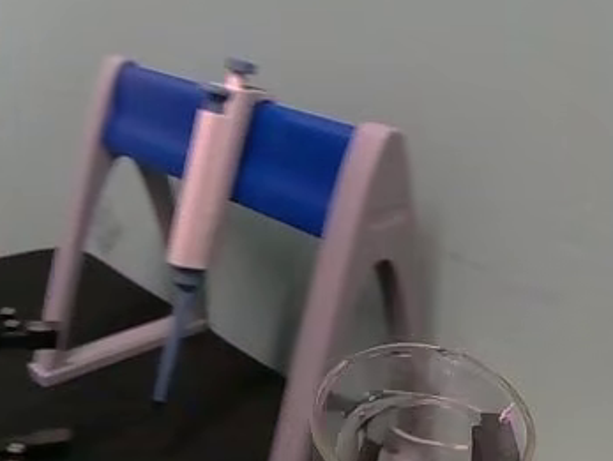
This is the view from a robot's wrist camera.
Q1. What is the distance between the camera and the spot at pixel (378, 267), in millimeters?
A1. In this image, the depth of the spot at pixel (378, 267) is roughly 433 mm.

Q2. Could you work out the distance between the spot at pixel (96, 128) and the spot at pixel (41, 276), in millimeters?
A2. Between the spot at pixel (96, 128) and the spot at pixel (41, 276), the distance is 294 mm.

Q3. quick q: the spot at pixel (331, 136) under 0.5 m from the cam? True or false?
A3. True.

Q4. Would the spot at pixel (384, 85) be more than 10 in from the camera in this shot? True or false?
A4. True.

